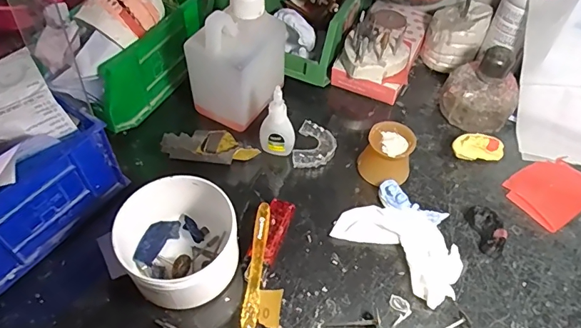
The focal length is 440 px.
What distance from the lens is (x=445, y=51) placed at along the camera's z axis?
51.9cm

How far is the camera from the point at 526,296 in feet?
1.24

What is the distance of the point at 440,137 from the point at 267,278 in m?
0.25

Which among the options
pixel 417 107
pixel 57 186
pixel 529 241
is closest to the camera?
pixel 57 186

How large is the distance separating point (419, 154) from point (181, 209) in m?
0.25

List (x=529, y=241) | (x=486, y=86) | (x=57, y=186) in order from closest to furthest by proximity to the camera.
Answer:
(x=57, y=186)
(x=529, y=241)
(x=486, y=86)

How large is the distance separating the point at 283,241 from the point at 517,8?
1.131ft

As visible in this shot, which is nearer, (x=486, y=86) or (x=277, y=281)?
(x=277, y=281)

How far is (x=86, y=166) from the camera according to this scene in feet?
1.22

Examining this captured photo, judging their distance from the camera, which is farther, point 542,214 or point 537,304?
point 542,214

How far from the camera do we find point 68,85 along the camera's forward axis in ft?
1.39

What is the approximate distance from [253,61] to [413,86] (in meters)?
0.22

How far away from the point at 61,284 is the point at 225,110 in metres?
0.22

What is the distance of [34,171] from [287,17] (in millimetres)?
300

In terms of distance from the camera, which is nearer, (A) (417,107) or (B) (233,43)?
(B) (233,43)

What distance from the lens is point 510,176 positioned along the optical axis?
1.462ft

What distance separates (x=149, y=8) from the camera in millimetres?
429

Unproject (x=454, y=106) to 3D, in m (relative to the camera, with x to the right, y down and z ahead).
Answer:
(0.175, -0.061, 0.472)

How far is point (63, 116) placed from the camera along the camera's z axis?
360 mm

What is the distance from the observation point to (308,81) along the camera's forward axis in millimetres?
503

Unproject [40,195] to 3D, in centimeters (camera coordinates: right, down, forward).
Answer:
(-20.0, 2.5, 34.7)

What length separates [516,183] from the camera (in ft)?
1.44

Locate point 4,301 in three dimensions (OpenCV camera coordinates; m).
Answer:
(-0.234, 0.113, 0.355)
